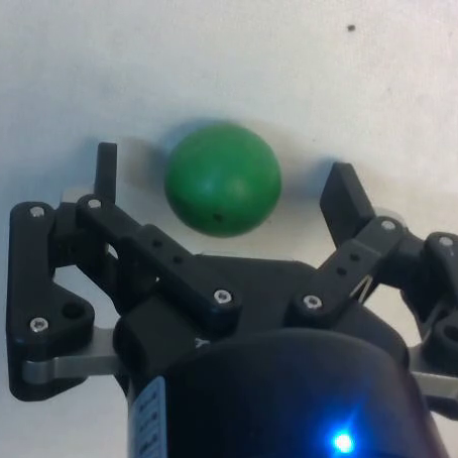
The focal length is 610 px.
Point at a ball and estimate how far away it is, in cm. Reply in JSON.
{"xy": [222, 179], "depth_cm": 21.4}
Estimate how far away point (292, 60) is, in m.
0.23
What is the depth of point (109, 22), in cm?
22.1
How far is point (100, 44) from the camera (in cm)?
22.7
